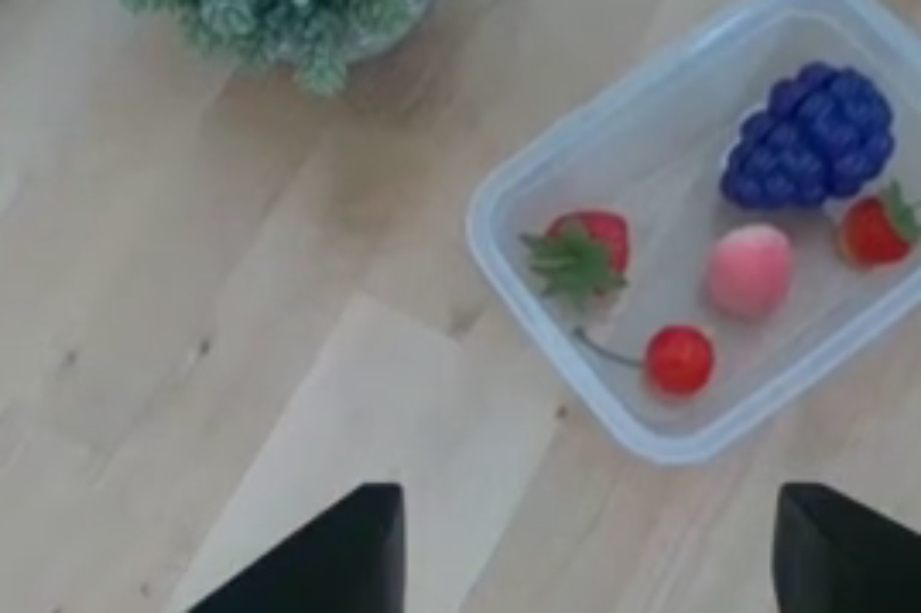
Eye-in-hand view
Operator: To reach the peach-coloured ball @ (751, 258), which way would the strawberry @ (576, 255) need to slide across the image, right or left?
1) right
2) left
Robot: 1
Operator: Do you think the peach-coloured ball @ (751, 258) is narrow enough for the gripper fingers if they open to 2 cm?
1) Yes
2) No
Robot: 2
